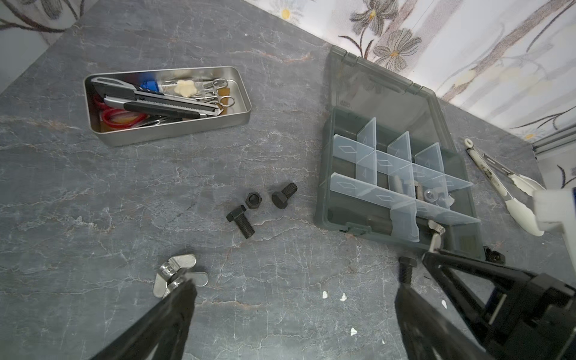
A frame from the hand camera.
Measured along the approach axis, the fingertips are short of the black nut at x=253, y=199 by one hundred eighty-six millimetres.
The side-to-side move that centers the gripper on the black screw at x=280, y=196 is sixteen millimetres left.
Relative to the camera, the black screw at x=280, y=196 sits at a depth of two hundred eighty-seven millimetres.
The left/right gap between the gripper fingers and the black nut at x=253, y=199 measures fifty-seven millimetres left.
